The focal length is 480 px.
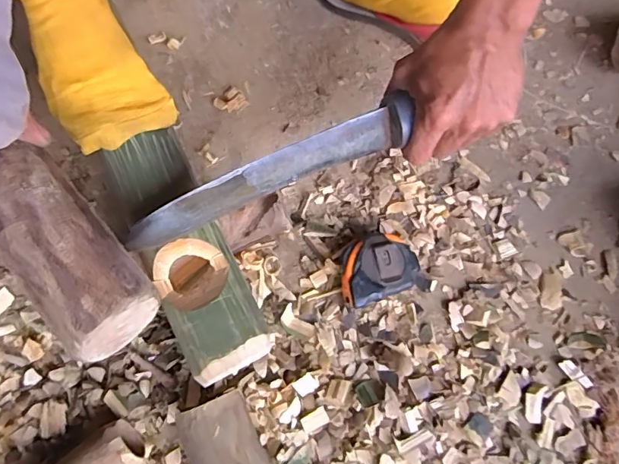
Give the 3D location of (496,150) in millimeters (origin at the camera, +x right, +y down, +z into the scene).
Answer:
(188, -83, 491)

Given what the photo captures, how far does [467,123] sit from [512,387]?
23.9cm

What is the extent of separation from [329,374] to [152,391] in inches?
6.06

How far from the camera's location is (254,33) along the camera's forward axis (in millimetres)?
520

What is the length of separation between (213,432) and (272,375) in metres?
0.079

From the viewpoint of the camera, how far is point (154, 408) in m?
0.415

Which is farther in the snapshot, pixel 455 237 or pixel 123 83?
pixel 455 237

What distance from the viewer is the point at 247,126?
0.498 meters

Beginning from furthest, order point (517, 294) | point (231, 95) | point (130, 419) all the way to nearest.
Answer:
point (231, 95) → point (517, 294) → point (130, 419)

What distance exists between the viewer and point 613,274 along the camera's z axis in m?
0.455

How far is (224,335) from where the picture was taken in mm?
356

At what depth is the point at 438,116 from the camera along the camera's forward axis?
33.3 centimetres

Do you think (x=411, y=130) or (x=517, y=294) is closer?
(x=411, y=130)

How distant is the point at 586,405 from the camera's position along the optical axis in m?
0.427

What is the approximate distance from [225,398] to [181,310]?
0.077 m

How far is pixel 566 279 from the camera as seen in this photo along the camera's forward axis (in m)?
0.457

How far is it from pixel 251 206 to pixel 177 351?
0.144 meters

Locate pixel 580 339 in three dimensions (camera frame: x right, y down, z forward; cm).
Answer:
(24.2, 9.5, 44.2)

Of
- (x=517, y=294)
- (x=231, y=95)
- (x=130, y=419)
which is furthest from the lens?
(x=231, y=95)

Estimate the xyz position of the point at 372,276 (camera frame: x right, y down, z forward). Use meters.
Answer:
(0.055, 0.039, 0.430)

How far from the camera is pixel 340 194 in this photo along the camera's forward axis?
479 millimetres

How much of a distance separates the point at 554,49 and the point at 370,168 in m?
0.242

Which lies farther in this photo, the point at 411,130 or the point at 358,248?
the point at 358,248
